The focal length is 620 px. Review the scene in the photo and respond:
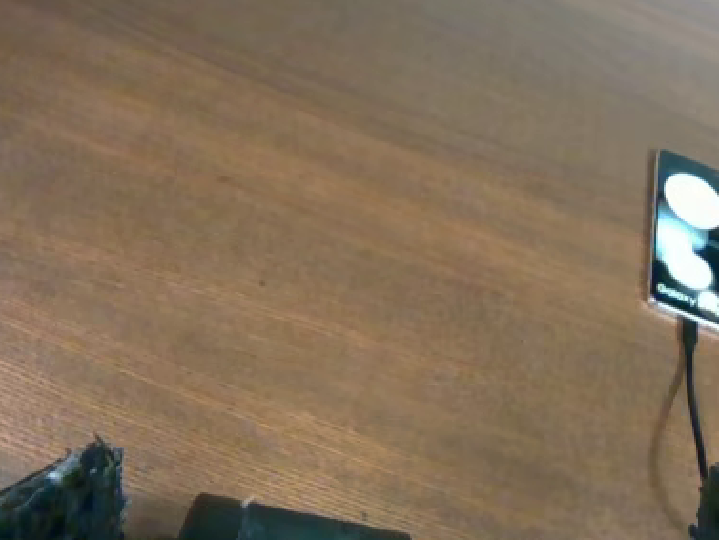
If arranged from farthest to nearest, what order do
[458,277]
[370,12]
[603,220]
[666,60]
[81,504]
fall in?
[666,60] → [370,12] → [603,220] → [458,277] → [81,504]

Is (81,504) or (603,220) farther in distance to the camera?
(603,220)

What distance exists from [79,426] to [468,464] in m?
0.208

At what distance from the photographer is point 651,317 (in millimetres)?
429

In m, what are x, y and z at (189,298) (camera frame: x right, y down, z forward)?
(-0.098, 0.017, 0.375)

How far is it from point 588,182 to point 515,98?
0.100 meters

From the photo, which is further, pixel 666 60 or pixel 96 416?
pixel 666 60

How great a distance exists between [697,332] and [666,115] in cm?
23.3

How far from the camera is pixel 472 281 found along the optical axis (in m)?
0.418

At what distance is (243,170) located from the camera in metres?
0.431

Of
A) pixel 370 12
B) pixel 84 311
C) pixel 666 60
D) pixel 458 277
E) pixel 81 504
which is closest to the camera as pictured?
pixel 81 504

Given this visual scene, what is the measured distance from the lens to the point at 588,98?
54.4 centimetres

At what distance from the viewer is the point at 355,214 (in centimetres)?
42.9

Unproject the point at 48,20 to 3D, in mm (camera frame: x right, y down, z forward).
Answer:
(-223, -180, 469)

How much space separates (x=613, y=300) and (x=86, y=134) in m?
0.376

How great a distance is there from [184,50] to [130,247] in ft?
0.581

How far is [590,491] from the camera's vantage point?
1.165 feet

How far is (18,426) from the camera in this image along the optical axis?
0.324 metres

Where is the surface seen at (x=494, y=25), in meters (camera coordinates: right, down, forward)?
(0.128, -0.230, 0.573)

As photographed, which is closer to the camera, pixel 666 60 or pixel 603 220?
pixel 603 220

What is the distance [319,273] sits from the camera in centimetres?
39.9

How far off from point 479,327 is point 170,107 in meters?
0.263

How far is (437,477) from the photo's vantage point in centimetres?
34.5
